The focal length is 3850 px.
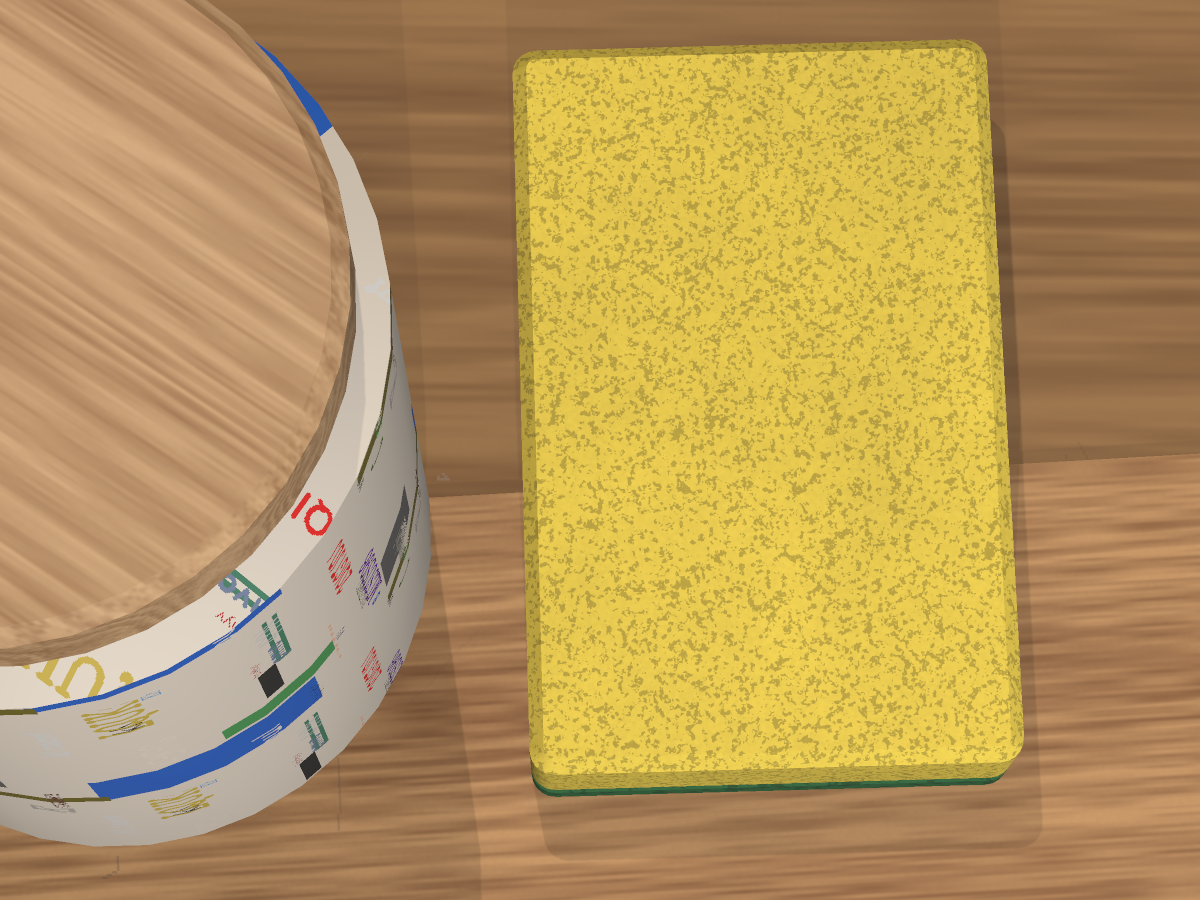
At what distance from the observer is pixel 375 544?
47.7cm

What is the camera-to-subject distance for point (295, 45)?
584 millimetres

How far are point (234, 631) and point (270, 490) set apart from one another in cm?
2.4

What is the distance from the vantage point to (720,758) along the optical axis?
0.534 metres

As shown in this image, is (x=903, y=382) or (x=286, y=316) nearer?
(x=286, y=316)

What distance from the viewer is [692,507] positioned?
542mm

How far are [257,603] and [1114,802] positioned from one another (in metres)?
0.169

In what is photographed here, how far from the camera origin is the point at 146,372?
422mm

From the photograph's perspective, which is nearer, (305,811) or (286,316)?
(286,316)

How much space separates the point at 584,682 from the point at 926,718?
48 mm

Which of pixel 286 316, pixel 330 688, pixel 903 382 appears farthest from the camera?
pixel 903 382

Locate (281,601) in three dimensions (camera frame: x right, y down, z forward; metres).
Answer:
(-0.037, 0.017, 0.443)

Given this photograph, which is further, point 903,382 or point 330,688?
point 903,382

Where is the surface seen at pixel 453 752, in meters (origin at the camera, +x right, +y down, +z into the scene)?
(-0.021, 0.044, 0.558)

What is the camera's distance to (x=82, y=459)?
42.0 centimetres

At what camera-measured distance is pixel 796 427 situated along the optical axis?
0.544 metres

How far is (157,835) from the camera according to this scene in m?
0.542

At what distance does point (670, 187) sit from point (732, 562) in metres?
0.056

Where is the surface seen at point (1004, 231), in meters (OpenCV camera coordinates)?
(0.061, -0.033, 0.578)

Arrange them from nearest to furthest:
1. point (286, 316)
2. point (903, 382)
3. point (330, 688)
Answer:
1. point (286, 316)
2. point (330, 688)
3. point (903, 382)

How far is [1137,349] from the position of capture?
57.4 cm

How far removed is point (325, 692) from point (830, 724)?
74mm

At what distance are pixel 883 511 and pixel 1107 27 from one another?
0.305 ft
